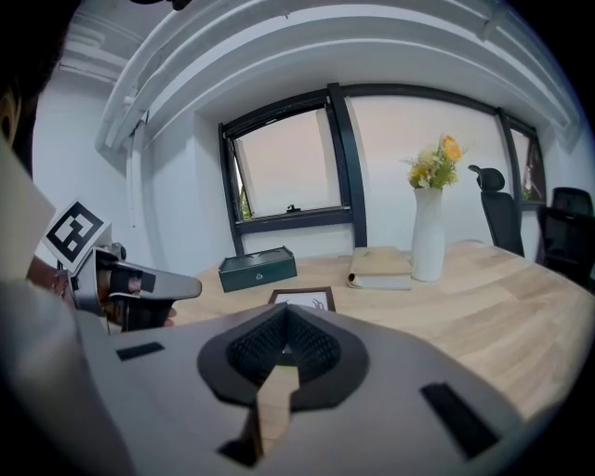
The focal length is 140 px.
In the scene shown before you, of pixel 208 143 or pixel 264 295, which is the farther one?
pixel 208 143

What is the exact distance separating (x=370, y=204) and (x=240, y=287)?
0.843 metres

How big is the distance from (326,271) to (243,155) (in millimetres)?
1119

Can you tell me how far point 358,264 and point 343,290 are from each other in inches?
3.37

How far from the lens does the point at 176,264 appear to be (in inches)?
39.60

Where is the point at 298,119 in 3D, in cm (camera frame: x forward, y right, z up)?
(84.0, 5.4, 86.5)

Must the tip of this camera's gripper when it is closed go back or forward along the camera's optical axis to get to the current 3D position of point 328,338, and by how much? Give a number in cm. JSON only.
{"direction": "back", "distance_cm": 4.6}

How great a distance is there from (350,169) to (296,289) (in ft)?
2.347

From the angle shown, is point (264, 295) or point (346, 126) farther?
point (346, 126)

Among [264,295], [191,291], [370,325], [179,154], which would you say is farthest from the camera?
[179,154]

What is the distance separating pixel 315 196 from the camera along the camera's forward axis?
102.2 centimetres

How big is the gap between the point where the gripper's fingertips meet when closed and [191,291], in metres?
0.110

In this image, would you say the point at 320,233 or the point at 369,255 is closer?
the point at 369,255

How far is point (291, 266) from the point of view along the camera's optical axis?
0.441m

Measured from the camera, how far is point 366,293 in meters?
0.295

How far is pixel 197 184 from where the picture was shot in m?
0.749

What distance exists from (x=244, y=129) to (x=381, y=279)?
3.939 feet

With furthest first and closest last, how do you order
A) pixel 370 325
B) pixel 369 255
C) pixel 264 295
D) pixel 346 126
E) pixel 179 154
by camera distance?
1. pixel 179 154
2. pixel 346 126
3. pixel 369 255
4. pixel 264 295
5. pixel 370 325

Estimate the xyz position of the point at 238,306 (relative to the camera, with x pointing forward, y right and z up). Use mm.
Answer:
(323, -133, -171)

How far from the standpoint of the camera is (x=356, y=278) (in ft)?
1.056

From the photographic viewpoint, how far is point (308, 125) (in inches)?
33.17

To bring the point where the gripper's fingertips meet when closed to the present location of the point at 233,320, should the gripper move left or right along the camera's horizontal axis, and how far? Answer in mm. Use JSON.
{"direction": "left", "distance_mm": 28}

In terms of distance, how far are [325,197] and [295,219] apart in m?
0.308

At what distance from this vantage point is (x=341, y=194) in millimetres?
902

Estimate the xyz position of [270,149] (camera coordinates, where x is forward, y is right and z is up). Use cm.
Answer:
(97.3, -16.5, 69.0)

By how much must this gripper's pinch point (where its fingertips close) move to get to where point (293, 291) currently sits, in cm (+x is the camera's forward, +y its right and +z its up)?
(24.1, 1.2, -8.3)

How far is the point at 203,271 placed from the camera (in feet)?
1.975
